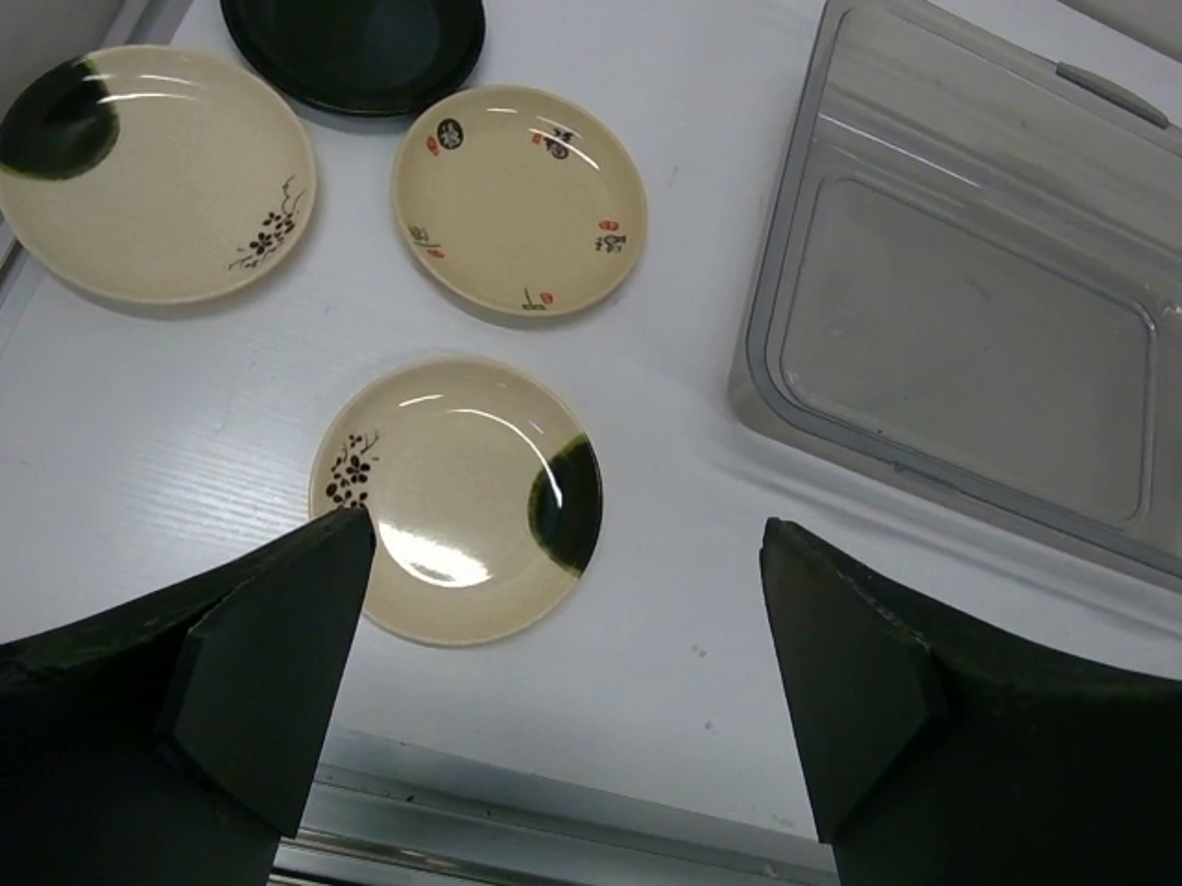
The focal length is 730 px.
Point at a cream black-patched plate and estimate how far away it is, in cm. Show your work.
Location: (470, 462)
Edge pixels: (394, 375), (531, 625)
Size in pixels = √((531 - 394)² + (625 - 375)²) = 285 px
Actual size ≈ 15.1 cm
Distance = focal length × actual size / size in pixels = 730 × 15.1 / 285 = 38.7 cm
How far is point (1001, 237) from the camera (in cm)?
53.7
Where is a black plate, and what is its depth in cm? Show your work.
Location: (346, 56)
Edge pixels: (246, 58), (477, 58)
Size in pixels = 477 - 246 = 231 px
Actual size ≈ 13.2 cm
Distance = focal length × actual size / size in pixels = 730 × 13.2 / 231 = 41.7 cm
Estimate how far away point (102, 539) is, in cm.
34.7
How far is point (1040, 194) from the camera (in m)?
0.553
